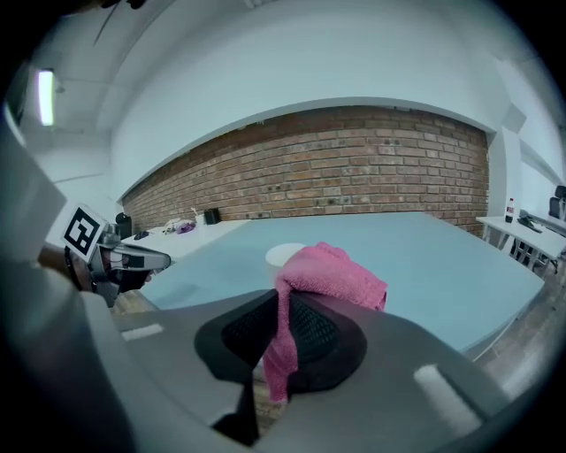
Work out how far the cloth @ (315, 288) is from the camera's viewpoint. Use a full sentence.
The cloth @ (315, 288) has a depth from the camera of 90 mm.
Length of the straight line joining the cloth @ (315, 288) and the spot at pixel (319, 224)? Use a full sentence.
The cloth @ (315, 288) and the spot at pixel (319, 224) sit about 578 mm from each other.
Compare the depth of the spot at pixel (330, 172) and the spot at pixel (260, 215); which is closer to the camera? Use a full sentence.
Of the spot at pixel (330, 172) and the spot at pixel (260, 215), the one in front from the camera's view is the spot at pixel (330, 172).
